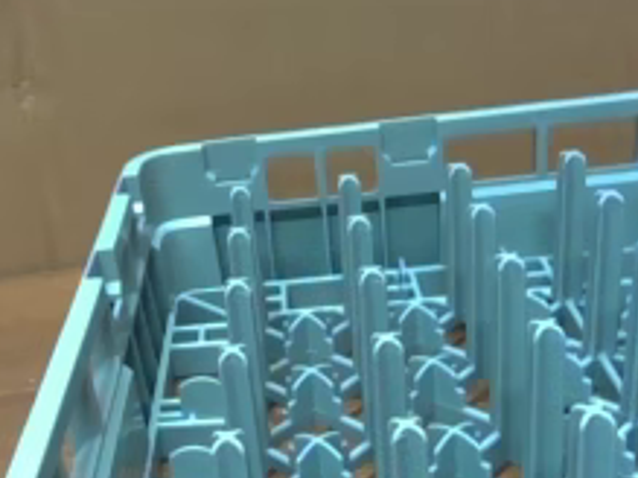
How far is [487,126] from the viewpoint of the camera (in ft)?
1.695

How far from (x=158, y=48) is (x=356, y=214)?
0.166 m

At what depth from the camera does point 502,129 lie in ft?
1.699

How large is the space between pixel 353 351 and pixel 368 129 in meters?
0.124

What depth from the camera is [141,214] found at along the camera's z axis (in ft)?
1.566

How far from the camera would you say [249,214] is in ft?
1.660

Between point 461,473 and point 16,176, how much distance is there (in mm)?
356

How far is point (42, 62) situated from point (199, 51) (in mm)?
97

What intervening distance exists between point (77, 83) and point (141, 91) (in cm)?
4.0

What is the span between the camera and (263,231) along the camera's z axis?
524 millimetres

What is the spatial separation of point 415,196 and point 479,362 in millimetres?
108

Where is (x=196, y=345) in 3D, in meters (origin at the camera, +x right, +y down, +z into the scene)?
(-0.064, 0.055, 0.485)

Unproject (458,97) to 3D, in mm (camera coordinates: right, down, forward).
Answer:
(81, -85, 600)

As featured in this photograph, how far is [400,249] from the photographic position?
0.530 metres

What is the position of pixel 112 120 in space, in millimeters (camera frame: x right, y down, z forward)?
(-131, -74, 586)

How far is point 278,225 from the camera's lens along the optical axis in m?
0.526

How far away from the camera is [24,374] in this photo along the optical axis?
503 millimetres

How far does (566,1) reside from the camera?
1.913 ft
